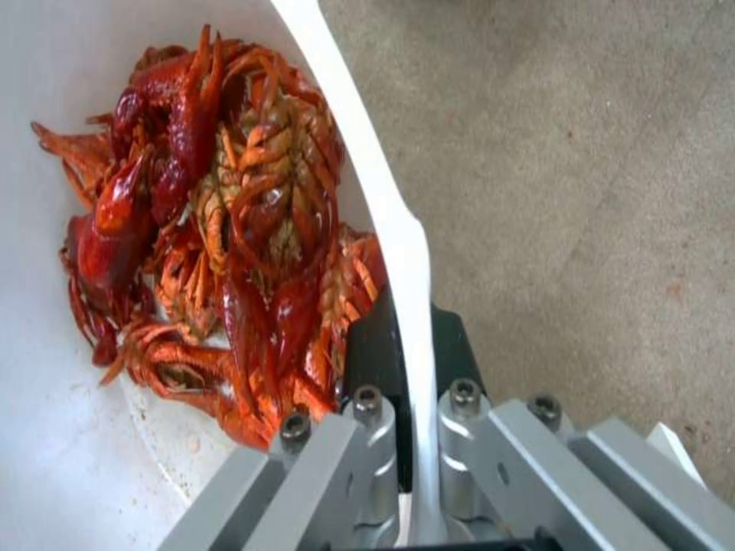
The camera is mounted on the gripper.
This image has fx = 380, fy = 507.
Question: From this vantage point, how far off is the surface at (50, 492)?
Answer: 18.5 centimeters

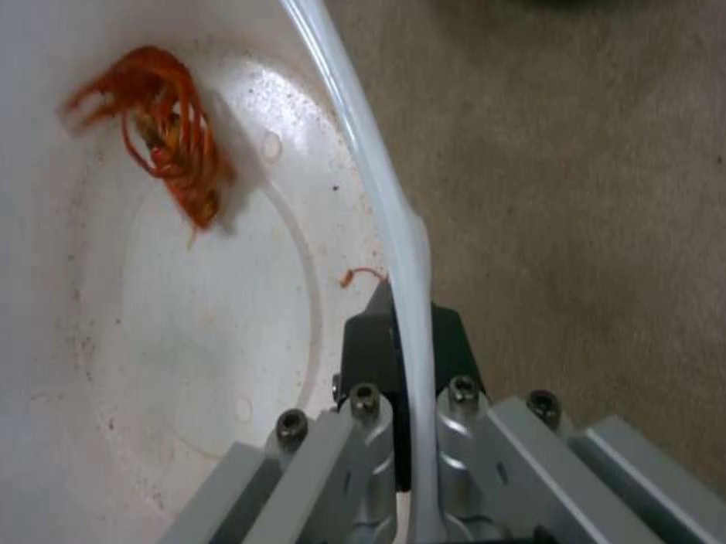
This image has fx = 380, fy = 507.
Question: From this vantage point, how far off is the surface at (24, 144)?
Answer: 17.8 centimeters

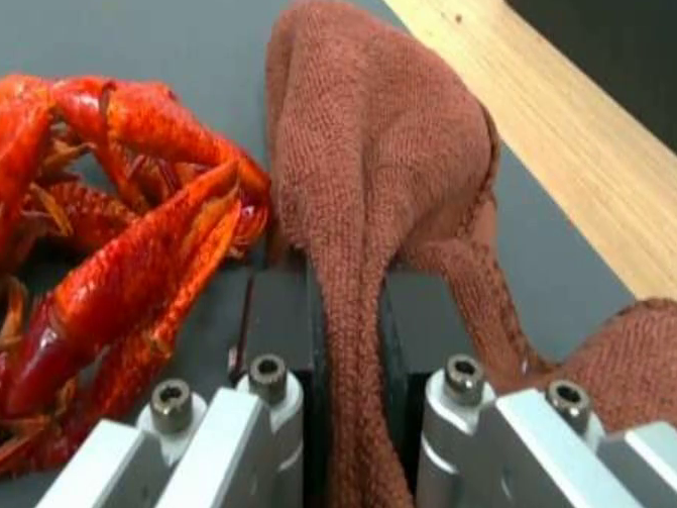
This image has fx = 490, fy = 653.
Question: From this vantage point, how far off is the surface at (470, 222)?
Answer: 15.5 centimeters

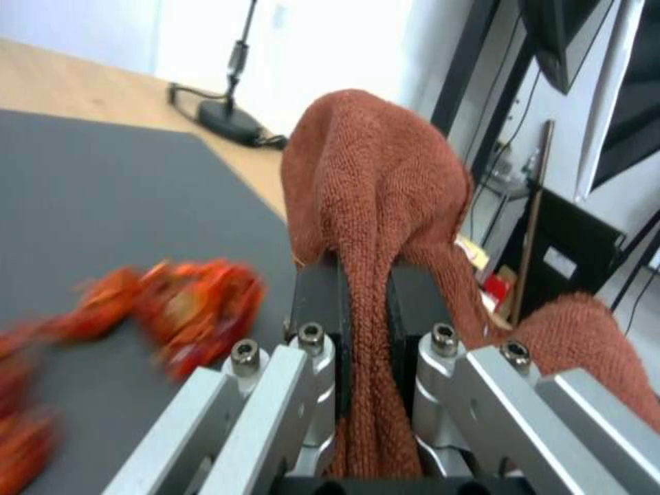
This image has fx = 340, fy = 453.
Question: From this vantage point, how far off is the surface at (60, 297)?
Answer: 27.3 centimeters

